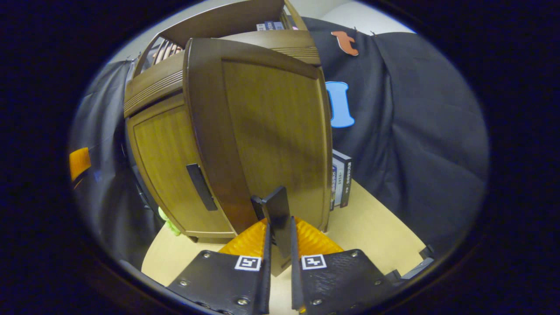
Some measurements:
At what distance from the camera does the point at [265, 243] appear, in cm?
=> 8.8
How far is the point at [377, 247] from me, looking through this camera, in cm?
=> 28.7
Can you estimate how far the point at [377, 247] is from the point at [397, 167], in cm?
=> 76.5
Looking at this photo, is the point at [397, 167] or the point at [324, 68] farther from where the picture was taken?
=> point at [397, 167]
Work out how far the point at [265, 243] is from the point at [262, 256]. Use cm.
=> 1.5
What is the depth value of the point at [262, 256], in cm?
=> 7.3
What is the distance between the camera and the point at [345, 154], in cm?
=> 84.0
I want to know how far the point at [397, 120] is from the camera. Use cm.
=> 68.8
